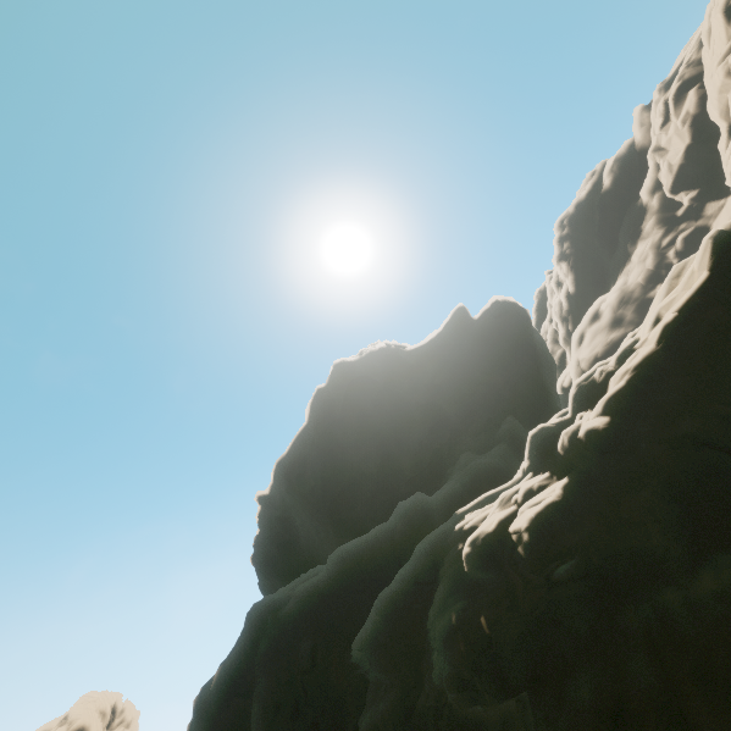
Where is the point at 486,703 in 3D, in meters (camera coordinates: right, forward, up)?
(3.66, 11.69, -10.26)

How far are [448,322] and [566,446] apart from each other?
1359 inches

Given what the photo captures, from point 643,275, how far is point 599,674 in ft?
255

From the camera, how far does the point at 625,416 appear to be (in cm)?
1202

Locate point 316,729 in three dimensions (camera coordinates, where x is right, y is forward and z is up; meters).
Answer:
(-2.33, 18.14, -17.35)

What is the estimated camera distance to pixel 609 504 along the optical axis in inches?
484

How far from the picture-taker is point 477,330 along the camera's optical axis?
46.4 metres

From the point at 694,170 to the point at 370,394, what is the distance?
6311 cm

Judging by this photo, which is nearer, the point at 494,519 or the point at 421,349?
the point at 494,519

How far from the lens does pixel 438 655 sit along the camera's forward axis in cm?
1264

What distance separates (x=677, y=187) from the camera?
212 ft

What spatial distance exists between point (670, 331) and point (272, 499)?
46.9 m

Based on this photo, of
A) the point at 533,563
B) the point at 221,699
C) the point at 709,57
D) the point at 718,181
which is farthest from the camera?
the point at 718,181

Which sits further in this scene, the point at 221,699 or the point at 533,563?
the point at 221,699

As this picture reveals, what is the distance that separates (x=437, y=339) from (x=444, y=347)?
147cm

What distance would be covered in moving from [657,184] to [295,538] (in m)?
83.0

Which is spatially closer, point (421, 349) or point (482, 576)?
point (482, 576)

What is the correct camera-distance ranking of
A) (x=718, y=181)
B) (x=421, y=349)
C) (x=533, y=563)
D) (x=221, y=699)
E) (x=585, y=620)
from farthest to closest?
(x=718, y=181) → (x=421, y=349) → (x=221, y=699) → (x=533, y=563) → (x=585, y=620)

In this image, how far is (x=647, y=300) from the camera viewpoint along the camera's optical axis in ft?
223

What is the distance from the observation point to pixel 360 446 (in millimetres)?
41269

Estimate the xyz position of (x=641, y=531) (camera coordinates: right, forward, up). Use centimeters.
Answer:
(814, 1162, -492)

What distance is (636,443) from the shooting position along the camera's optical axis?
1209cm

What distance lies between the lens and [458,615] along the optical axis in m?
12.8
